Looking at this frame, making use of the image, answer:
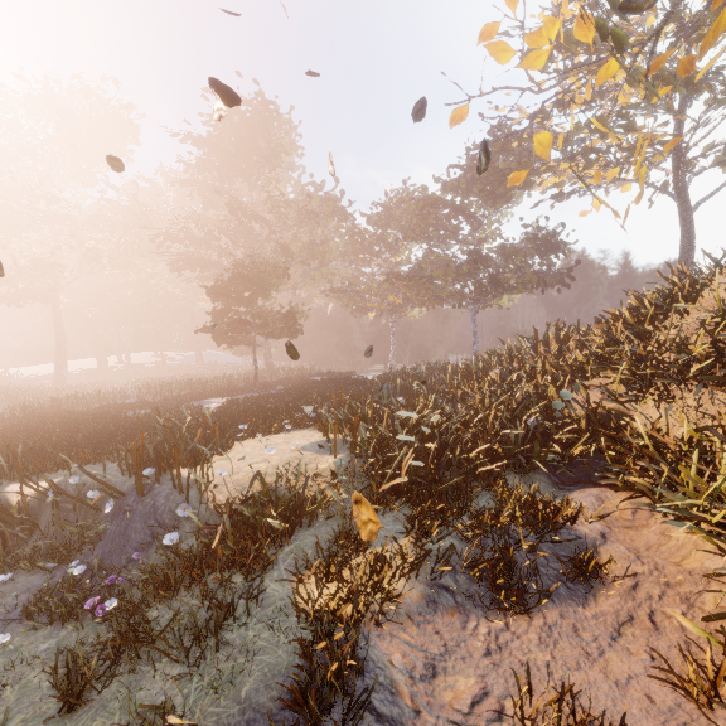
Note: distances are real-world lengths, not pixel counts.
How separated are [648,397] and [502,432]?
10.8 ft

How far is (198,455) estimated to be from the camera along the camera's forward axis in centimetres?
961

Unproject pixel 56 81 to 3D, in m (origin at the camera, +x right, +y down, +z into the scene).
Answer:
(-31.95, -29.22, 42.49)

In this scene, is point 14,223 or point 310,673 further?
point 14,223

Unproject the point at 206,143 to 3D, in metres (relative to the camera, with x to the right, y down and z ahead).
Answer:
(-13.58, -18.92, 35.34)

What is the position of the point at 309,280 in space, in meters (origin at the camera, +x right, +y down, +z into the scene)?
(-5.94, -9.03, 44.73)

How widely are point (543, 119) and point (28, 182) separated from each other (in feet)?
176

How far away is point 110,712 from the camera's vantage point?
13.2ft

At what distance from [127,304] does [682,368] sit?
256 ft

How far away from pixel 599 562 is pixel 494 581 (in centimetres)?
160

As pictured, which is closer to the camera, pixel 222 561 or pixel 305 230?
pixel 222 561

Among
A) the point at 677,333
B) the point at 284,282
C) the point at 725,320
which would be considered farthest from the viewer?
the point at 284,282

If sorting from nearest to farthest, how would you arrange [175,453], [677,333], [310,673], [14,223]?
[310,673] < [175,453] < [677,333] < [14,223]

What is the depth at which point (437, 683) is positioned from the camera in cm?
429

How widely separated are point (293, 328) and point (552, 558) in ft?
74.0

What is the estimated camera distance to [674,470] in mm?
7229

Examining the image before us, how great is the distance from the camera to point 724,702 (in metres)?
3.62

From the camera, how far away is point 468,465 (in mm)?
8974

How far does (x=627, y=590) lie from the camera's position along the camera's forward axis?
17.6ft

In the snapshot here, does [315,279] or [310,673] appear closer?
[310,673]

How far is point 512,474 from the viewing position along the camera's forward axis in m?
9.07

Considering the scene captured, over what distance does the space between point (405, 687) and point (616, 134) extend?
1374 inches

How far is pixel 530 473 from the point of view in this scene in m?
8.86
